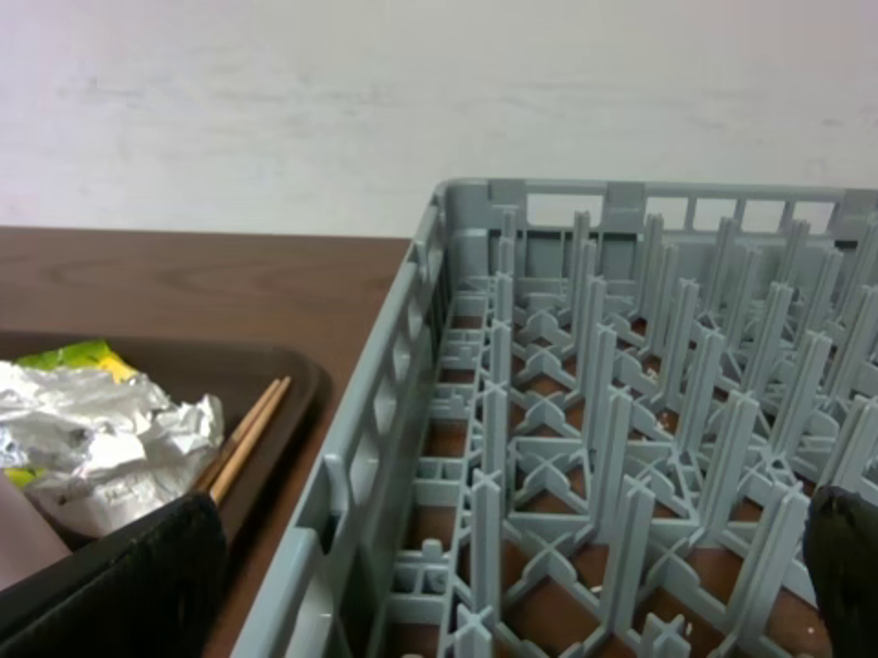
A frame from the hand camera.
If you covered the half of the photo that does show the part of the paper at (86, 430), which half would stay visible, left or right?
Right.
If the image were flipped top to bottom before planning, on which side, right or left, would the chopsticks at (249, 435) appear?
Left.
